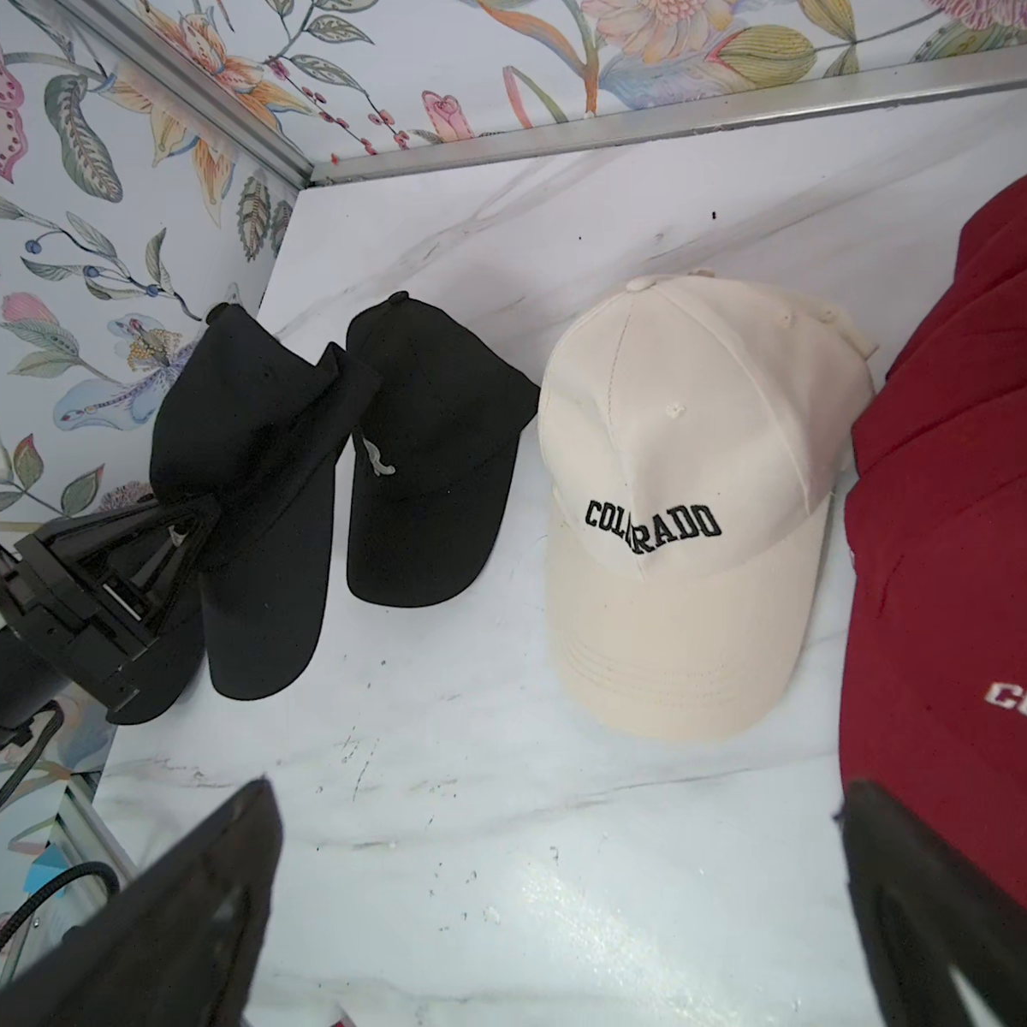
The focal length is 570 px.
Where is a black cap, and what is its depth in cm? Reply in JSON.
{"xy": [253, 425], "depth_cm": 30.9}
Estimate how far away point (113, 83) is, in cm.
57.9
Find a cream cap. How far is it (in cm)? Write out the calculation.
Position in the image: (681, 464)
Edge pixels: (612, 726), (738, 280)
Size in pixels = sqrt((738 - 612)^2 + (726 - 280)^2) = 463 px
Physical size ≈ 22.1 cm
Distance = focal length * physical size / size in pixels = 570 * 22.1 / 463 = 27.2 cm
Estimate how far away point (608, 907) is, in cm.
33.2
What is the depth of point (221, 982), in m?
0.081
